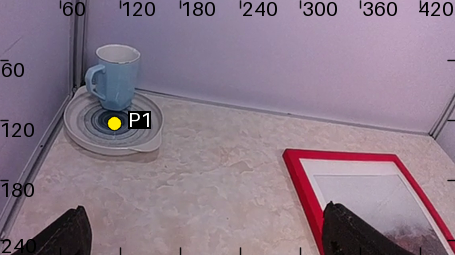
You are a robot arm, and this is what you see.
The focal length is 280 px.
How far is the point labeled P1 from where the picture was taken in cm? It's roughly 49.4 cm from the lens.
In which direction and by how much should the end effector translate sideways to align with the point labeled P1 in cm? Roughly 15.7 cm to the left.
